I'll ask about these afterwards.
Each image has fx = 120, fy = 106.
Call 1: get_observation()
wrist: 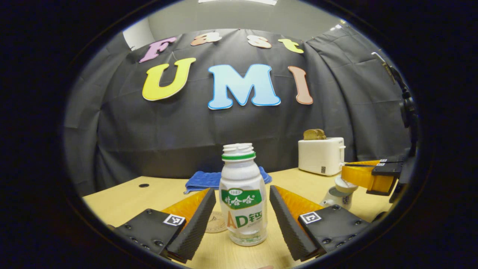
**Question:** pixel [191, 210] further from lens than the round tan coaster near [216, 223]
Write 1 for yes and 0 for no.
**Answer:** 0

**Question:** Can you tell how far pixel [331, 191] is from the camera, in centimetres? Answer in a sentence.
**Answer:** From the viewpoint of this photo, pixel [331, 191] is 15.7 centimetres away.

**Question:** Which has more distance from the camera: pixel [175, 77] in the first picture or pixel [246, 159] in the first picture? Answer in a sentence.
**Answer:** Measured from the camera, the farther of pixel [246, 159] in the first picture and pixel [175, 77] in the first picture is pixel [175, 77] in the first picture.

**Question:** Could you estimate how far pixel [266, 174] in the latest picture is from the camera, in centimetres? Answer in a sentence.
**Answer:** Looking through the camera, pixel [266, 174] in the latest picture is about 47.6 centimetres away.

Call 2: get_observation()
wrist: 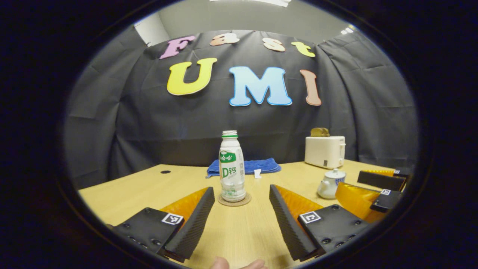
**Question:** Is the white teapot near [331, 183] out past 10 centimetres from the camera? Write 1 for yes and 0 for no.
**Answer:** 1

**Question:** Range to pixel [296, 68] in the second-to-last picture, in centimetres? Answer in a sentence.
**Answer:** From where the picture was taken, pixel [296, 68] in the second-to-last picture is about 62.0 centimetres away.

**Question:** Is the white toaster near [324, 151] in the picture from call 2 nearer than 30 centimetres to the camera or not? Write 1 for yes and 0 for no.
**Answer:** 0

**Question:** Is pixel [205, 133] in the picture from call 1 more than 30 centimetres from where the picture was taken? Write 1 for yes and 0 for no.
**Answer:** 1

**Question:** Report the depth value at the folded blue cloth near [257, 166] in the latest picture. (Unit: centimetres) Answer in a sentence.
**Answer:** From the lens, the folded blue cloth near [257, 166] in the latest picture is about 55.8 centimetres away.

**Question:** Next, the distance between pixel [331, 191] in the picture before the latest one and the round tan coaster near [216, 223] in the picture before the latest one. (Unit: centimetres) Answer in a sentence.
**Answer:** The Euclidean distance from pixel [331, 191] in the picture before the latest one to the round tan coaster near [216, 223] in the picture before the latest one measures 26.0 centimetres.

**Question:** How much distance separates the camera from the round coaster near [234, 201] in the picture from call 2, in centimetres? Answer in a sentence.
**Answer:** The round coaster near [234, 201] in the picture from call 2 lies at roughly 26.3 centimetres from the camera.

